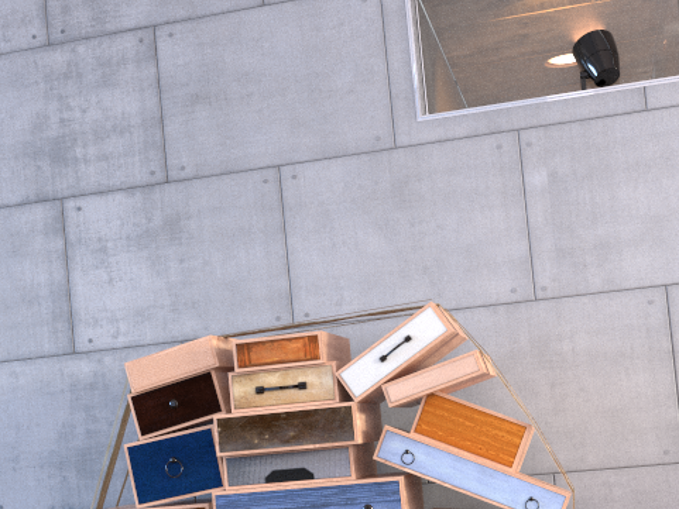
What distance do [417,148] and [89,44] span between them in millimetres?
1556

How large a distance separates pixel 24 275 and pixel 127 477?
103cm

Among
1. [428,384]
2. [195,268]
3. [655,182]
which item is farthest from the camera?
[195,268]

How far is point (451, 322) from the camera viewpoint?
15.0ft

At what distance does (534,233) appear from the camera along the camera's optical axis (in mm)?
5112

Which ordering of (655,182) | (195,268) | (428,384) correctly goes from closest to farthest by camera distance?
(428,384), (655,182), (195,268)

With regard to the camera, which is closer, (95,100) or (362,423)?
(362,423)

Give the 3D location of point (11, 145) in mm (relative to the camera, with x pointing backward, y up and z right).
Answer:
(-5633, 490, -1478)

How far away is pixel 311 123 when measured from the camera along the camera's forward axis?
5.36 metres

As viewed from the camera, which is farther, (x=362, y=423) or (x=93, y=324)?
(x=93, y=324)

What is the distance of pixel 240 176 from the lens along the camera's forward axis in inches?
212

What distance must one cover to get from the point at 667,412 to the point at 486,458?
3.11 ft

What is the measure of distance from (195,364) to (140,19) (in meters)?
1.78

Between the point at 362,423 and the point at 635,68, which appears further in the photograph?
the point at 635,68

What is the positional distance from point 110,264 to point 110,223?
18 cm

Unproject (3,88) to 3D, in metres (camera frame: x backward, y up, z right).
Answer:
(-5.67, 0.75, -1.52)

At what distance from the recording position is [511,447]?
4.36 metres

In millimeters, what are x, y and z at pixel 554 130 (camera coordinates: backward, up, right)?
(-5148, 491, 855)

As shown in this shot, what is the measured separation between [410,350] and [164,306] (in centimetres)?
144

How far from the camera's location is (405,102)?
529 centimetres

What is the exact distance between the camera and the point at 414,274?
519cm

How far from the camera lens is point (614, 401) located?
4967mm

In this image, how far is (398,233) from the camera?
5224 mm
